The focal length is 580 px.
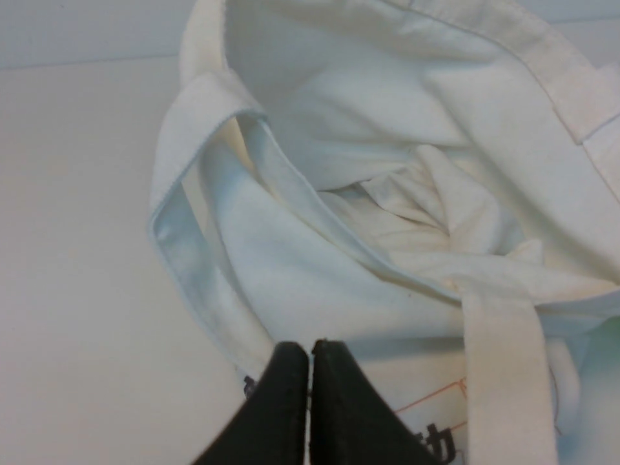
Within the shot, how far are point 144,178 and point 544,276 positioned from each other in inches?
10.53

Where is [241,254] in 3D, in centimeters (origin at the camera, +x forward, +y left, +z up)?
(21.8, 2.6, -0.8)

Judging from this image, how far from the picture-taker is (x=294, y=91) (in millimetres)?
341

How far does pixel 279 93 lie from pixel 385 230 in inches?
3.98

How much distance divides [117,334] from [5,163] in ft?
0.633

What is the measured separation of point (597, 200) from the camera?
26.9cm

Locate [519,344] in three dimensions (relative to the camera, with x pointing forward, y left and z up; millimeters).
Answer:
(188, -67, -36)

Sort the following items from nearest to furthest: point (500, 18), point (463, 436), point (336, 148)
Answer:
point (463, 436)
point (500, 18)
point (336, 148)

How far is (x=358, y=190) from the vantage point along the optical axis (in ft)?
1.230

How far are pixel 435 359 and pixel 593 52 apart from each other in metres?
0.432

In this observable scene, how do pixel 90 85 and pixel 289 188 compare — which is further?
pixel 90 85

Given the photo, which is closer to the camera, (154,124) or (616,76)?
(616,76)

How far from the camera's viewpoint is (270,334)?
0.219m

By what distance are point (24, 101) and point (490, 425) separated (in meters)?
0.448

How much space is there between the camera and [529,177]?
292 mm

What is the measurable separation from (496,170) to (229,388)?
0.582ft

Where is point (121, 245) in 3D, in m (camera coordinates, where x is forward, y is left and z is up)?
(0.349, 0.113, -0.008)

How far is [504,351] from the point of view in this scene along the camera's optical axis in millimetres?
187

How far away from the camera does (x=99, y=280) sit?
0.328 m

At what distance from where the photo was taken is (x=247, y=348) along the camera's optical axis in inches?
8.61

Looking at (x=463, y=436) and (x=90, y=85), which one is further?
(x=90, y=85)

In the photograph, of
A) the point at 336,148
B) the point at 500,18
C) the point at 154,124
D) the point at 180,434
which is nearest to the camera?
the point at 180,434

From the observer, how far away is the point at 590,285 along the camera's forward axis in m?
0.243
